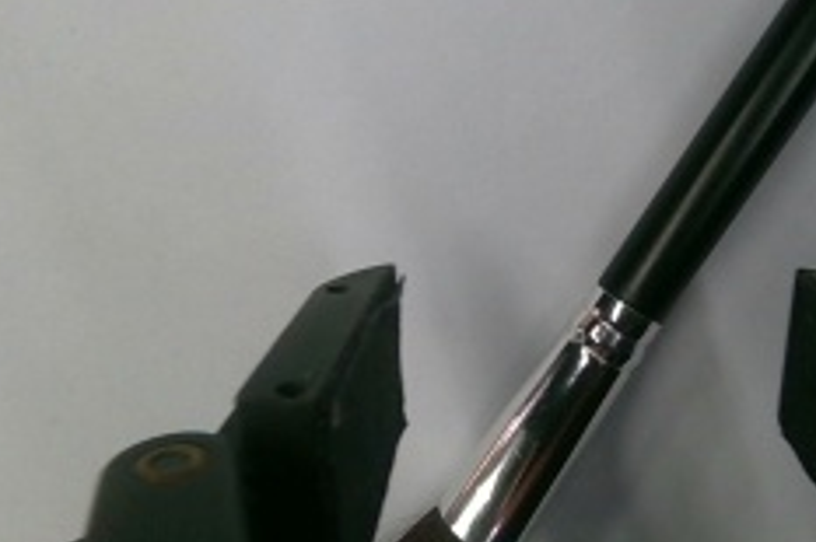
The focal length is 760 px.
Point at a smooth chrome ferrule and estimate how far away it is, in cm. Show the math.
Location: (558, 410)
Edges: (514, 403), (581, 448)
Apparent size = √((581 − 514)² + (448 − 403)²) = 81 px
Actual size ≈ 1.3 cm
Distance from the camera = focal length × actual size ÷ apparent size = 760 × 1.3 ÷ 81 = 12.2 cm
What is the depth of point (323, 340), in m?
0.080
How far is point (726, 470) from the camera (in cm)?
13.0
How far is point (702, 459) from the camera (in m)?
0.130
